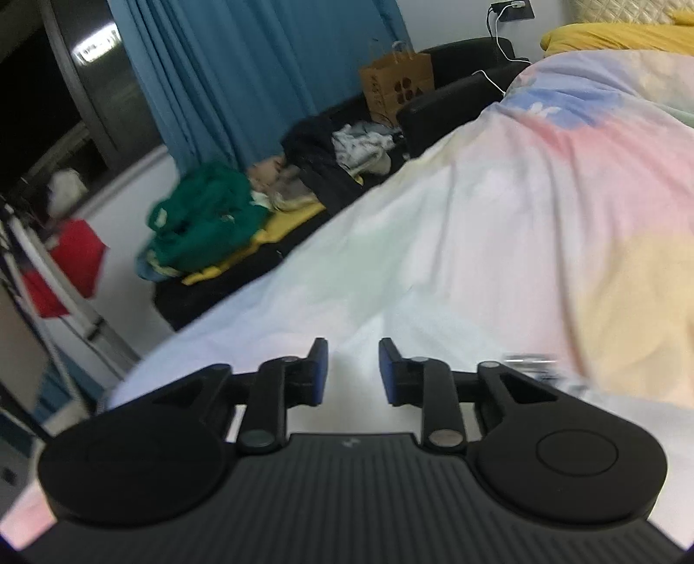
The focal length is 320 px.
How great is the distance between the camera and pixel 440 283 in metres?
0.236

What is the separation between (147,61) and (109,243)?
0.789m

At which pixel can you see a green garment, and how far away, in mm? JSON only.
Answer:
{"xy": [204, 217], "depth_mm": 913}

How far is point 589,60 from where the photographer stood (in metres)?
0.437

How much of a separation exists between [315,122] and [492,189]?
0.831 meters

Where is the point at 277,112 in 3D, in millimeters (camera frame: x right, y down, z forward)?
(-329, -685, 1241)

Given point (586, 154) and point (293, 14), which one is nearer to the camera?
point (586, 154)

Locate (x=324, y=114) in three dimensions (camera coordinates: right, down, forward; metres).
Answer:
(-0.131, -0.692, 1.299)

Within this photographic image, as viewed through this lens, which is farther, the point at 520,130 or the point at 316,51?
the point at 316,51

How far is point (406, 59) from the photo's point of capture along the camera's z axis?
1123mm

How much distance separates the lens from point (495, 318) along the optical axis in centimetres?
19.8

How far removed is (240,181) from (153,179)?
1.585 ft

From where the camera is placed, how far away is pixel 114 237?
1.131 metres

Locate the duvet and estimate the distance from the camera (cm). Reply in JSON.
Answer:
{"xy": [499, 217], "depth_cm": 26.6}

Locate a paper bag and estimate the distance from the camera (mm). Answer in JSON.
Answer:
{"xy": [397, 83], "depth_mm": 1167}

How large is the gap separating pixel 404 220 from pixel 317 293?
110 mm

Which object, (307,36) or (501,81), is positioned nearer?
(501,81)

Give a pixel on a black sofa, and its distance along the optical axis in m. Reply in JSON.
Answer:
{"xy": [434, 113], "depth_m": 0.749}

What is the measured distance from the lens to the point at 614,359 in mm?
146

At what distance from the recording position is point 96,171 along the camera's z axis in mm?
1163

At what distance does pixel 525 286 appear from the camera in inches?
8.21
